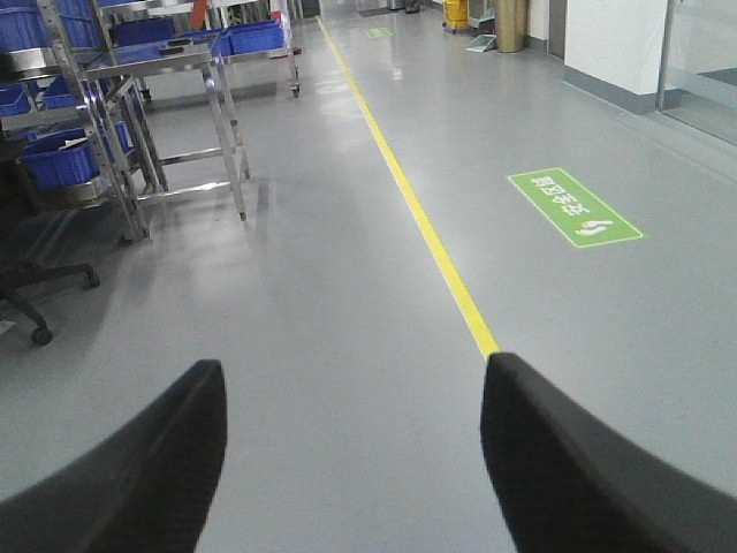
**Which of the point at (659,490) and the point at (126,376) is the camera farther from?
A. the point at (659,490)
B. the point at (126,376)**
B. the point at (126,376)

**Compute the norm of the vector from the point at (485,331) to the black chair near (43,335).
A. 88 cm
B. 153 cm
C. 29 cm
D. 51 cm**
B. 153 cm

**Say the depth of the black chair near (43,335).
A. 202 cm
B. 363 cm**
A. 202 cm

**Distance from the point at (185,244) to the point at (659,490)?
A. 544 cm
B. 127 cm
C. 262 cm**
C. 262 cm

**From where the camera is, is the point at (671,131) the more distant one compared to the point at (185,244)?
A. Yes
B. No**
A. Yes

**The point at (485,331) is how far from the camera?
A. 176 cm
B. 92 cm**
A. 176 cm

